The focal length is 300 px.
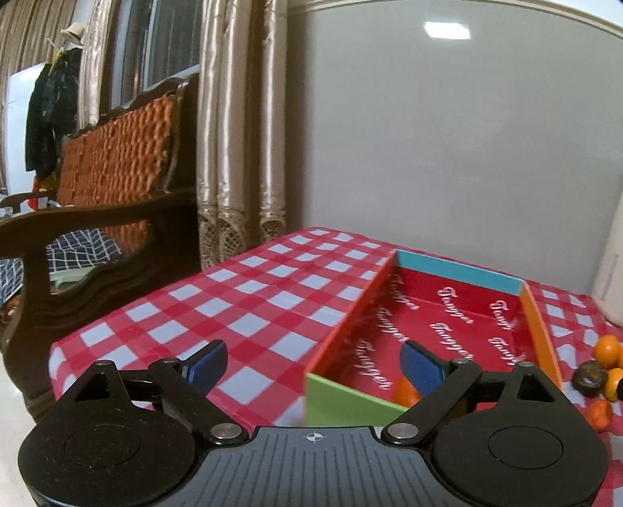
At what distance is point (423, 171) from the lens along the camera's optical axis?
20.89 inches

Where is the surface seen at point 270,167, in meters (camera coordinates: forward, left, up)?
(0.622, 0.087, 0.183)

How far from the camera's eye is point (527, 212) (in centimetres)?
43.6

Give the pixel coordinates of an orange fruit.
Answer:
(404, 390)

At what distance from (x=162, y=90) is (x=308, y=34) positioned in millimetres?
483

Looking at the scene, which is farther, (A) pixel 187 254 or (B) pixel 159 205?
(A) pixel 187 254

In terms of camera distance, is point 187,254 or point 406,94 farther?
point 187,254

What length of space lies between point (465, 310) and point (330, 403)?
246 millimetres

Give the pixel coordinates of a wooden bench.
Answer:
(102,203)

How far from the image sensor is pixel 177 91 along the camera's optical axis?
2.146 ft

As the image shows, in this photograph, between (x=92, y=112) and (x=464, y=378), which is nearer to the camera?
(x=464, y=378)

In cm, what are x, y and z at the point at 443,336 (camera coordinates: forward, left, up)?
(27.9, -13.5, -8.3)

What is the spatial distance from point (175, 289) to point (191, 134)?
0.502 meters

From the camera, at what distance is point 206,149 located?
0.594 meters

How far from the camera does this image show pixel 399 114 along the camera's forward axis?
52.3cm

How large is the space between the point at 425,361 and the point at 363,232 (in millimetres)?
535

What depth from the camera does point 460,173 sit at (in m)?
0.492

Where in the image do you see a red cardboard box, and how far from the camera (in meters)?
(456, 315), 0.314 meters

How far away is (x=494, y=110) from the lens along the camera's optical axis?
1.379ft

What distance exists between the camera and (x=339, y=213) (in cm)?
65.6
